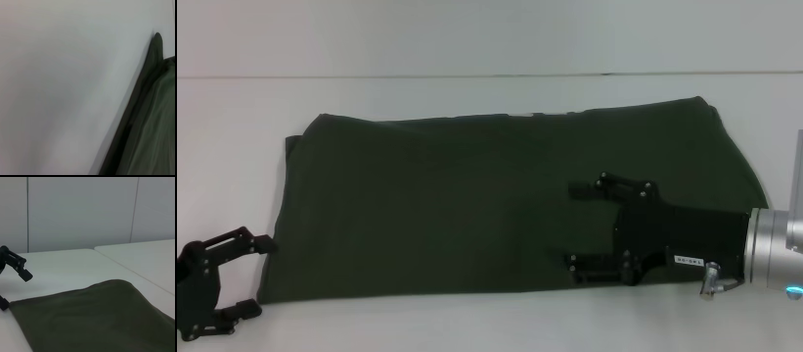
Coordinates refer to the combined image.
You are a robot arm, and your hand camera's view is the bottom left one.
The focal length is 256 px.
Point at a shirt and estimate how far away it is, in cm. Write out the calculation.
Position in the image: (101, 318)
Edge pixels: (13, 315), (167, 315)
Span in pixels = 167 − 13 = 154 px
Physical span ≈ 26.9 cm
Distance from the camera = focal length × physical span ÷ span in pixels = 256 × 26.9 ÷ 154 = 44.7 cm
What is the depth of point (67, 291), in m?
0.536
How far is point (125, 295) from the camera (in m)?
0.505
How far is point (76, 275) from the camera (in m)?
0.620
